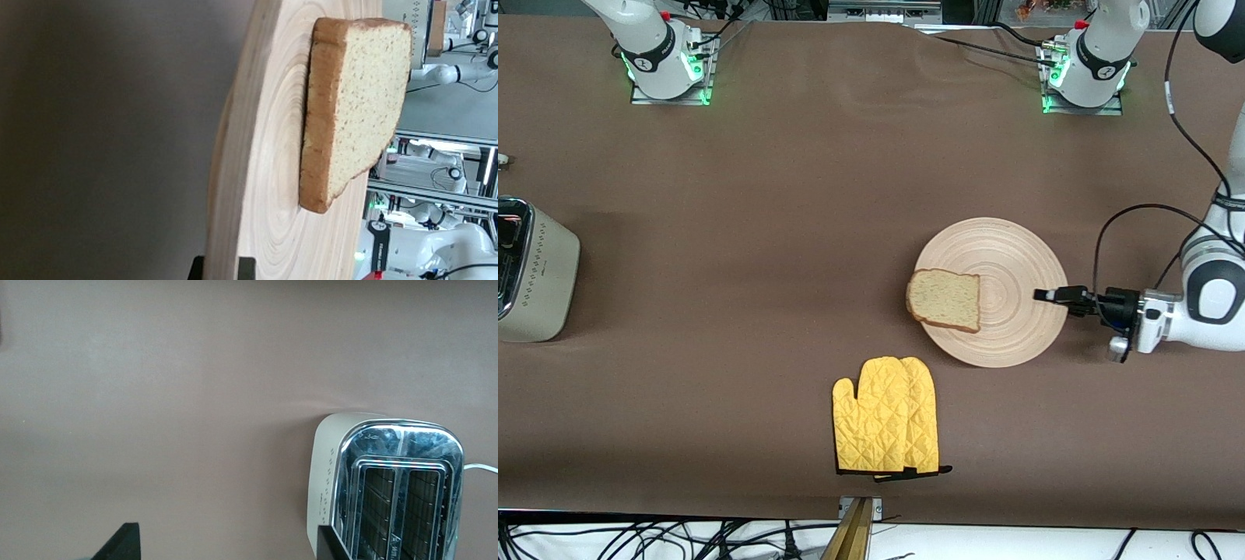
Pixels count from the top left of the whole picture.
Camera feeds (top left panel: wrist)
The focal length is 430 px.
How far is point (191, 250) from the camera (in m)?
0.338
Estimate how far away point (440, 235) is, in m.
1.036
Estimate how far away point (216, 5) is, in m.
0.335
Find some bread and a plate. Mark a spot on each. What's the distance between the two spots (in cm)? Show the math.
Bread: at (359, 104), depth ≈ 24.5 cm
Plate: at (280, 126), depth ≈ 20.5 cm
Gap in the image plane ≈ 4.9 cm
Depth gap = 24.5 − 20.5 = 4.0 cm
Straight-line distance = √(gap in the image plane² + depth gap²) = √(4.9² + 4.0²) = 6.3 cm
